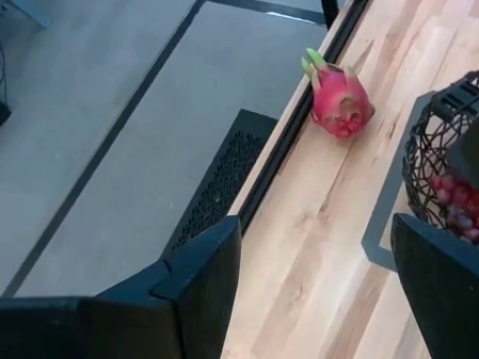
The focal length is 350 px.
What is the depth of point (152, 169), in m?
1.78
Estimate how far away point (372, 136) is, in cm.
57.4
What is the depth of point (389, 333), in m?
0.46
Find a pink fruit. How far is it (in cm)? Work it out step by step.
Location: (342, 112)
Opposite edges: (314, 102), (357, 76)
Size in pixels = sqrt((357 - 314)^2 + (102 - 76)^2) = 50 px
True size: about 7.6 cm
Distance = focal length * true size / size in pixels = 350 * 7.6 / 50 = 53.2 cm
